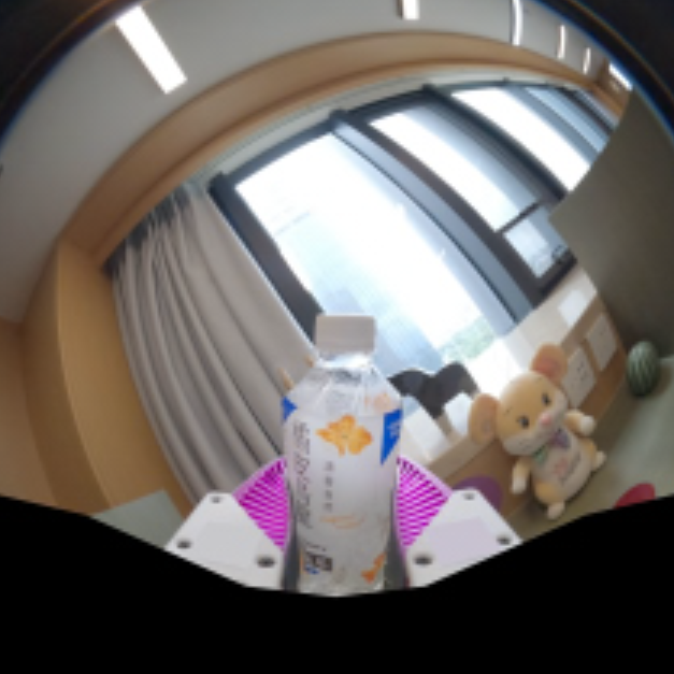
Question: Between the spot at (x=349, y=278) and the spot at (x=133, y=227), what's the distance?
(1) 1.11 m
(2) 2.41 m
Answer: 1

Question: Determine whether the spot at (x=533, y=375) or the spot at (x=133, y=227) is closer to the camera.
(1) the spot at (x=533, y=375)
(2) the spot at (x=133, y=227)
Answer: 1

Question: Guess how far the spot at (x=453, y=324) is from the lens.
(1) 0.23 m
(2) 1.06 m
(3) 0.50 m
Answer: 2

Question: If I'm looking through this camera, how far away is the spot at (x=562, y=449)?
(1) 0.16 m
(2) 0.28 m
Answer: 2

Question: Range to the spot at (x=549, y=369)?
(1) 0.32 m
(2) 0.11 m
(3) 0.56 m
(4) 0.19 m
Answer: 1

